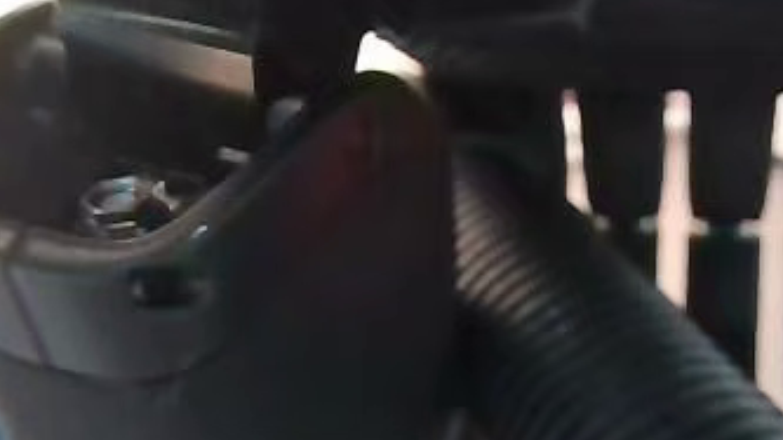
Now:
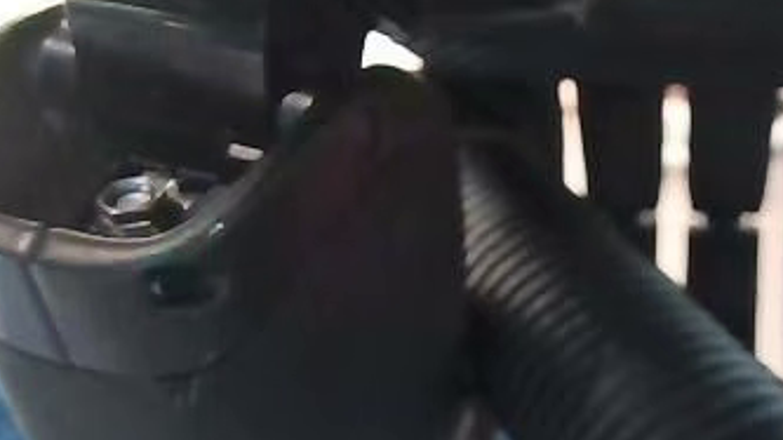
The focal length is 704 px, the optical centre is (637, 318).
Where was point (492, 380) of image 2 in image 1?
on the gripper
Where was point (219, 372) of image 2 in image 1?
on the gripper
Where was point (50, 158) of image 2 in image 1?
on the gripper
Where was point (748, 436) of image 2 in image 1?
on the gripper
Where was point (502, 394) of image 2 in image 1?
on the gripper
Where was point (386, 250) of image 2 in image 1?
on the gripper
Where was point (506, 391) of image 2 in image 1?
on the gripper
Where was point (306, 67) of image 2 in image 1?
on the gripper
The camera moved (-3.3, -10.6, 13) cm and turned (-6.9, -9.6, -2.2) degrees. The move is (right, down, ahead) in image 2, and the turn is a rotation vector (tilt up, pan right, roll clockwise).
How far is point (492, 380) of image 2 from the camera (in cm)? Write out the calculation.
In image 1: it moves with the camera, so can't triangulate
Depth by eye ≈ 7.7 cm
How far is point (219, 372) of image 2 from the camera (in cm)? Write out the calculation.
In image 1: it moves with the camera, so can't triangulate
Depth by eye ≈ 5.5 cm
